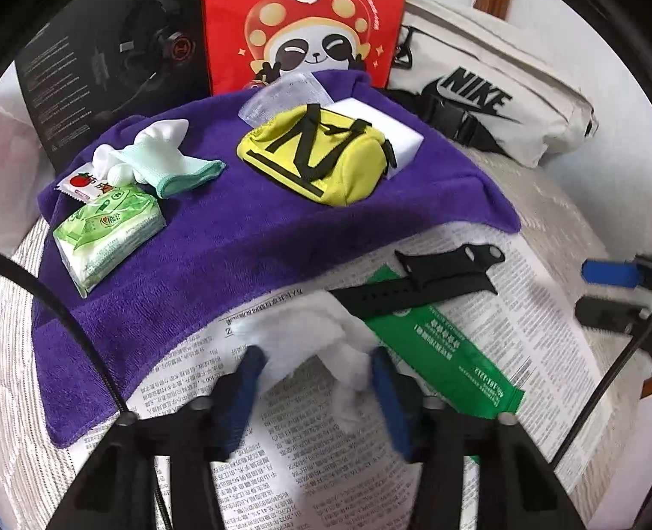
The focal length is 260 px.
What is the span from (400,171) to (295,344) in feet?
0.56

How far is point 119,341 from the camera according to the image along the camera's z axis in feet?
0.30

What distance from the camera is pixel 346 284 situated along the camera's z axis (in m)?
0.15

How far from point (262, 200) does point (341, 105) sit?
0.377ft

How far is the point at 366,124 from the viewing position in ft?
0.56

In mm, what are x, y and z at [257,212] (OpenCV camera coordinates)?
(-45, -35, 168)

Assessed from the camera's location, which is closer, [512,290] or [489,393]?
[489,393]

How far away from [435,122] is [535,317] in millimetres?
262

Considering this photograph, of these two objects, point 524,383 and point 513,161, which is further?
point 513,161

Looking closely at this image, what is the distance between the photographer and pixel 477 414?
10.9cm

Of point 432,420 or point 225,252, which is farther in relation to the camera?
point 225,252

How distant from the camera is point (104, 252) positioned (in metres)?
0.12

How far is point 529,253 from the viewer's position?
184 millimetres

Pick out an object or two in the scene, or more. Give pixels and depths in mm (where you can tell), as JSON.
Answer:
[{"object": "yellow pouch", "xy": [321, 154], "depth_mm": 172}, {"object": "white sponge block", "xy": [389, 128], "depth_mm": 192}, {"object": "black box", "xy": [105, 61]}, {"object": "small red-and-white sachet", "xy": [84, 185]}, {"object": "green tissue pack", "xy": [105, 236], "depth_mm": 121}, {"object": "black watch strap", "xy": [427, 279], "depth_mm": 153}]

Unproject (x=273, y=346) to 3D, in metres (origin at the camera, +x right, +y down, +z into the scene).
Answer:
(-0.023, 0.036, 0.112)

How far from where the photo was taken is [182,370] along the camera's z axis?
4.40 inches

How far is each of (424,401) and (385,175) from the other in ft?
0.54

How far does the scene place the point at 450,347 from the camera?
0.436ft
